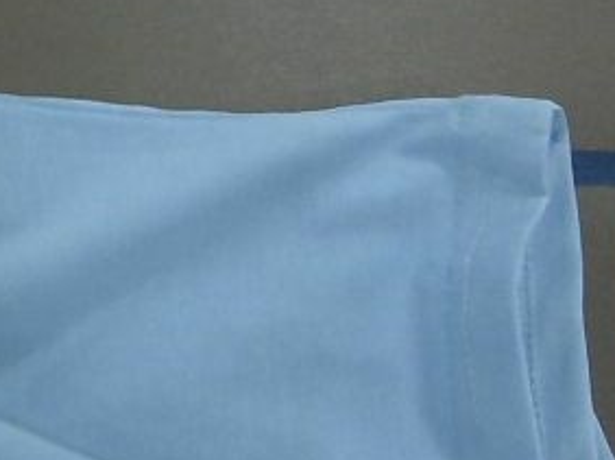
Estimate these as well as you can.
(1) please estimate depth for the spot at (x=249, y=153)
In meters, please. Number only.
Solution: 0.245
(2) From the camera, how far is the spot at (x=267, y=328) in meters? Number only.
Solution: 0.237
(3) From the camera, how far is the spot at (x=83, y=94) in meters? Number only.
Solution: 0.254
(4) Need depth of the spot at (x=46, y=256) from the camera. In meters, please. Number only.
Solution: 0.233
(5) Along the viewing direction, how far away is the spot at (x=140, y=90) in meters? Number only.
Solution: 0.258
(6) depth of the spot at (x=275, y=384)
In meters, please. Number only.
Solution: 0.232
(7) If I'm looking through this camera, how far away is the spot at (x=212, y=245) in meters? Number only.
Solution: 0.240
